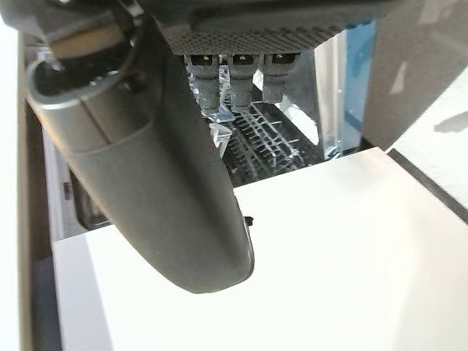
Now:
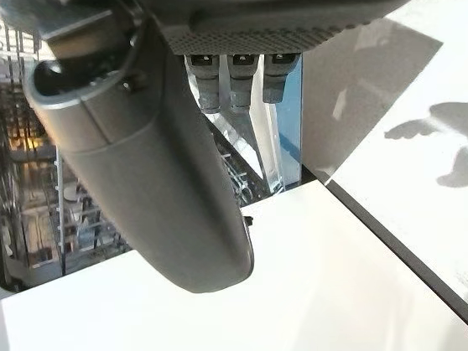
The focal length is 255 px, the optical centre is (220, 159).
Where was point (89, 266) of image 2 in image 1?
hidden
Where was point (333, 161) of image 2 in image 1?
[395, 129]
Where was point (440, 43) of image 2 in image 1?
out of view
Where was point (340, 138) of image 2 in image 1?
[406, 103]
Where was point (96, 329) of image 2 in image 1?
hidden
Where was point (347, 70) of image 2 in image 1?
[418, 24]
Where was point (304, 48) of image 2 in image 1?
on the gripper
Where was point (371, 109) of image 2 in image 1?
[445, 66]
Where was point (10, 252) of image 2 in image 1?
[86, 199]
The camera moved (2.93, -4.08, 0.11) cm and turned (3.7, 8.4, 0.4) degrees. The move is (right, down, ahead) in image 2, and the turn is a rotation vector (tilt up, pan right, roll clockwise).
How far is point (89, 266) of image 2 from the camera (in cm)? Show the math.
Same point in image 1: hidden, so can't triangulate
Estimated depth: about 36.7 cm
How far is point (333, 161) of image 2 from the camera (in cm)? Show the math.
Same point in image 1: (395, 129)
Lens distortion: small
Corrected for the turn = (395, 129) rotated by (-3.7, -8.4, -0.4) degrees = (344, 146)
Parallax in y = 146 - 161 = -15 px
Pixels from centre = 146 - 159 = -13 px
Depth = (focal length * move down - pixels from centre * move ahead) / parallax = (255 * (-4.08) - (-13) * 0.11) / (-15) = (-1040.4 - (-1.43)) / (-15) = -1038.97 / (-15) = 69.3 cm
